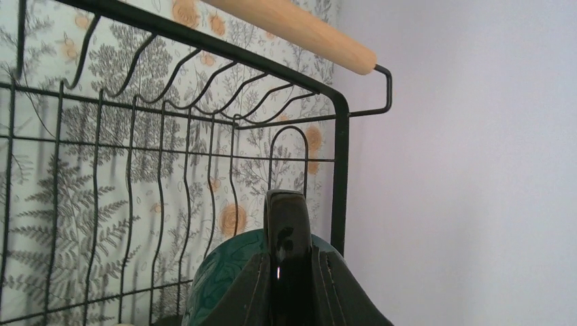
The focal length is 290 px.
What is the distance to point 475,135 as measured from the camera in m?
0.329

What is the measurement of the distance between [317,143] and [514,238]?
27.7 centimetres

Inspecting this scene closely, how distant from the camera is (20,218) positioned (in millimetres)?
227

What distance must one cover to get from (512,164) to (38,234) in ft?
1.456

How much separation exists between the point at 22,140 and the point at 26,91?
0.039 meters

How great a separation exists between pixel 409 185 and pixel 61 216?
0.372 meters

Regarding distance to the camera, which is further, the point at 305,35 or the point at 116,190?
the point at 116,190

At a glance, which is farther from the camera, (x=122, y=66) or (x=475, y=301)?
(x=475, y=301)

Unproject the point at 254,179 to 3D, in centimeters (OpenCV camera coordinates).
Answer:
(-4.6, 1.8, 38.5)

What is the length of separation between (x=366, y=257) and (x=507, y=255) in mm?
165

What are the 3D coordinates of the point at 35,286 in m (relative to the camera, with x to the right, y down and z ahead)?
(-0.206, 0.098, 0.235)

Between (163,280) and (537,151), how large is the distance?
0.403 m

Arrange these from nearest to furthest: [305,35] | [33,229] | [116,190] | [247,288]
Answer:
[247,288] → [305,35] → [33,229] → [116,190]

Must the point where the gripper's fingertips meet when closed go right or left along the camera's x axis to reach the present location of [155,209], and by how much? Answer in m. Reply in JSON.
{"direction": "left", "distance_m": 0.140}

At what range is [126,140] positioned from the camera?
0.278 meters

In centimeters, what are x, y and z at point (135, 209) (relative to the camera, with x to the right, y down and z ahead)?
(-15.1, 4.3, 28.5)

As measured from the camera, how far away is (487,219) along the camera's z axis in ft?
1.013

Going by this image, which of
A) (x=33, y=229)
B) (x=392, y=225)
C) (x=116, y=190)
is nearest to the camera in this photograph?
(x=33, y=229)

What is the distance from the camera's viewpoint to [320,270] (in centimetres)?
7.2

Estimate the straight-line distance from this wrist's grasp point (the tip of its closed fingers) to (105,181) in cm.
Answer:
24.4

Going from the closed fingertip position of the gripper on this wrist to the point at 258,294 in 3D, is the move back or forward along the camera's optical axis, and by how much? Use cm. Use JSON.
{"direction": "back", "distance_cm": 3.1}

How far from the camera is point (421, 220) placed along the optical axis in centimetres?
35.9

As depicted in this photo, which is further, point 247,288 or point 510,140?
point 510,140

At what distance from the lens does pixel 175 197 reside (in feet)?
1.027

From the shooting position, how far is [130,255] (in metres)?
0.283

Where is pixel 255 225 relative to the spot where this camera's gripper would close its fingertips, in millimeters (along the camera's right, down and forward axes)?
(-48, 46, 293)

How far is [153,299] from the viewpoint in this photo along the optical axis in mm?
299
